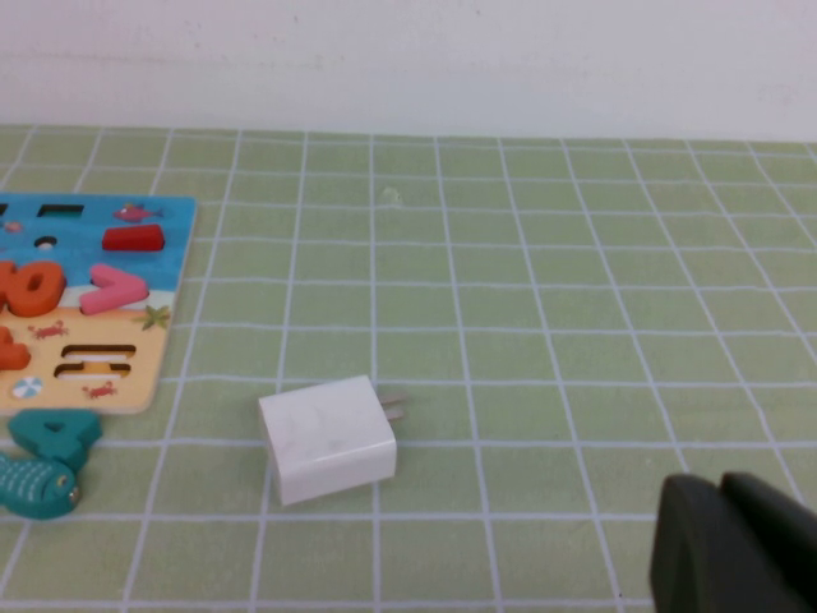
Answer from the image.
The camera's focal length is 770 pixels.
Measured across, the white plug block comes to 52 mm.
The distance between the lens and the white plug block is 328 mm.
